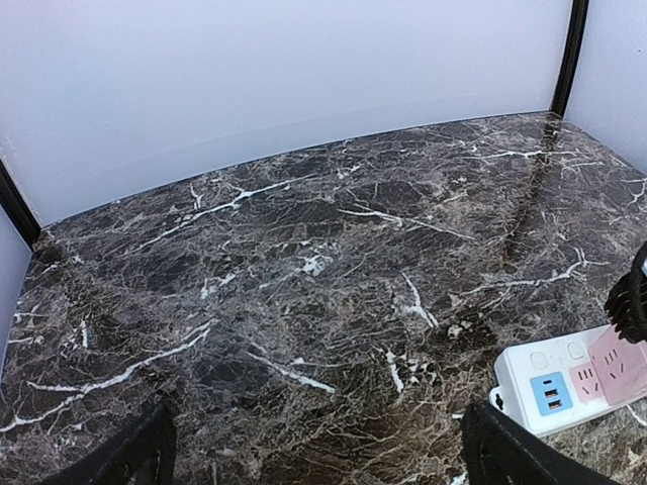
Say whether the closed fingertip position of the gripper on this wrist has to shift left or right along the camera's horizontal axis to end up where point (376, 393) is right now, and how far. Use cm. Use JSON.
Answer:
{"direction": "right", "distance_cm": 4.8}

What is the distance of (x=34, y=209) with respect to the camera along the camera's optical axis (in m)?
0.467

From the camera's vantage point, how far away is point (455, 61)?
55.3cm

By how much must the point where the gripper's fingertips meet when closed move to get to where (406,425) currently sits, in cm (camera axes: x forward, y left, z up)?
(14.6, -6.9, -8.8)

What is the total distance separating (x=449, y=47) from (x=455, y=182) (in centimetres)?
28.4

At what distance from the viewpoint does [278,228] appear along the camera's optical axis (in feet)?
1.353

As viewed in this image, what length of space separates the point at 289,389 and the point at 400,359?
9.8 centimetres

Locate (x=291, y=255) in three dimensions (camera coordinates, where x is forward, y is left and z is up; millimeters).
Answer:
(380, 26, -12)

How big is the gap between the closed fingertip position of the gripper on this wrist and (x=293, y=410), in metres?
0.183

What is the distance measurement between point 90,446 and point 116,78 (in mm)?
458

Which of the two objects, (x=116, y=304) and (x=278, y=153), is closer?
(x=116, y=304)

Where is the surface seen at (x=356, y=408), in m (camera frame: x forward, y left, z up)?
(0.253, -0.033, -0.131)

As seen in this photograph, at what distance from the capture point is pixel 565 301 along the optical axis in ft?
0.991

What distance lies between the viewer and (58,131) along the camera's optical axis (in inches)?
16.13

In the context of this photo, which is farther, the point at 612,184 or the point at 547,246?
the point at 612,184

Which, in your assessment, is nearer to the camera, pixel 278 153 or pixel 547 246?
pixel 547 246

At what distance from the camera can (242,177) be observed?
500mm

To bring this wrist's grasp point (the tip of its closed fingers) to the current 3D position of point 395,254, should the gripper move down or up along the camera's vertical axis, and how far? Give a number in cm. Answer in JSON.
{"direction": "up", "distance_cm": 4.3}

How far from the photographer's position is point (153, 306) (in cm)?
33.7

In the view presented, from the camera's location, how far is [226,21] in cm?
40.6

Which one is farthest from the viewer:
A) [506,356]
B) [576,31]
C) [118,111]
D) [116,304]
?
[576,31]

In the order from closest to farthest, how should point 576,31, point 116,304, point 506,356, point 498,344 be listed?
point 506,356, point 498,344, point 116,304, point 576,31

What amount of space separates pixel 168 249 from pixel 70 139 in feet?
0.849

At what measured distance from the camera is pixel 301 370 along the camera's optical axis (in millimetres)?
282

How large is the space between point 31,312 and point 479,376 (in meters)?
0.509

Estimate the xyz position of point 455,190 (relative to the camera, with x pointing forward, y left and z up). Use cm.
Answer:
(44.7, -19.3, 7.3)

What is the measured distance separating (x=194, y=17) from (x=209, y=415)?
1.566ft
